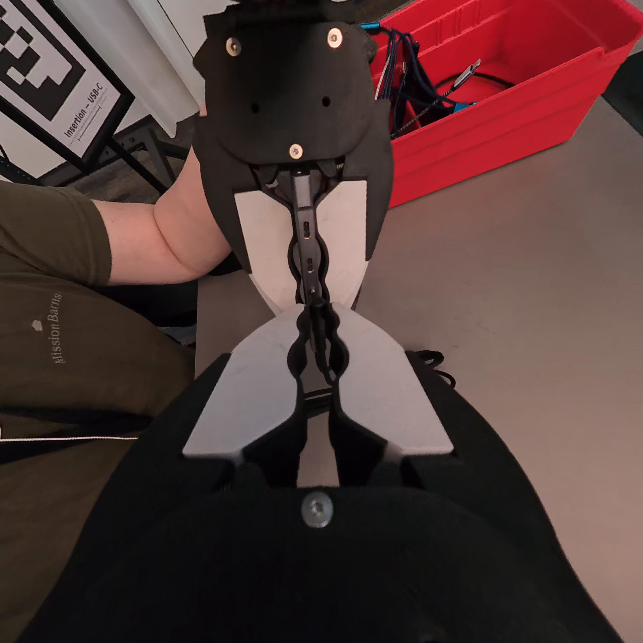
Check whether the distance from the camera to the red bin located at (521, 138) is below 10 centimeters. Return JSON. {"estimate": false}
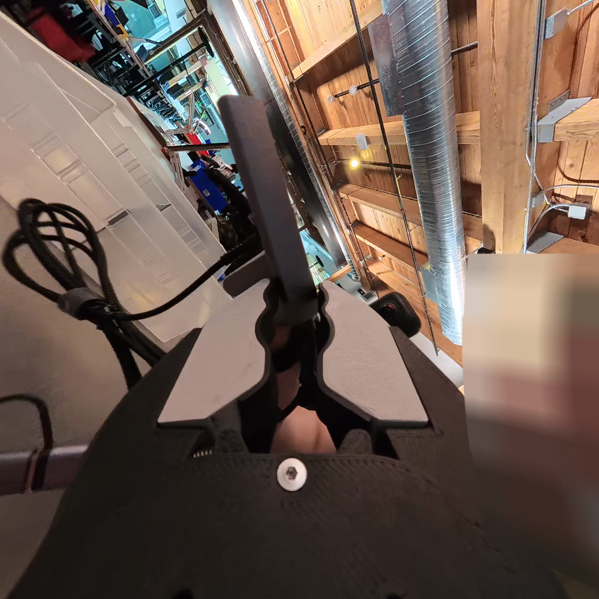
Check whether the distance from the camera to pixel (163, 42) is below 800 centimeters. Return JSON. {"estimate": true}
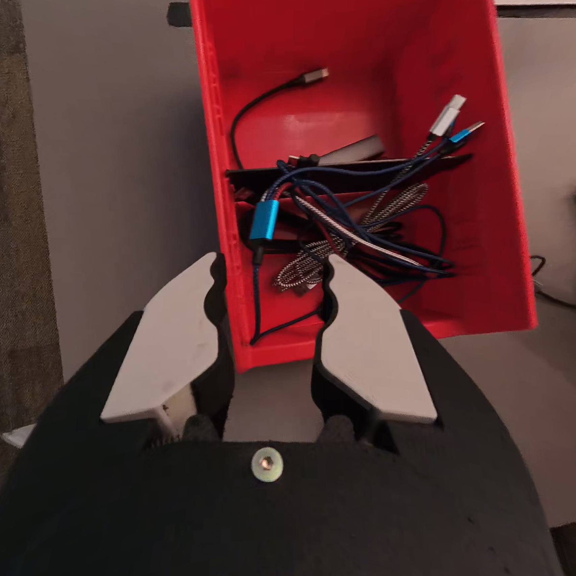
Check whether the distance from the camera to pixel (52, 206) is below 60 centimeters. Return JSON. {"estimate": true}
